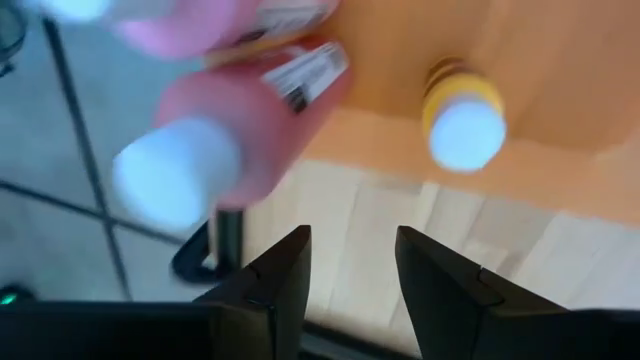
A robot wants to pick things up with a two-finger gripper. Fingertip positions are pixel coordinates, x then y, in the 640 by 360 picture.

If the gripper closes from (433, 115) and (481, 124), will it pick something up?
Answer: No

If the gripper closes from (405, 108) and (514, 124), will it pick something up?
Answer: Yes

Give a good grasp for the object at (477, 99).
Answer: [[404, 106], [517, 119]]

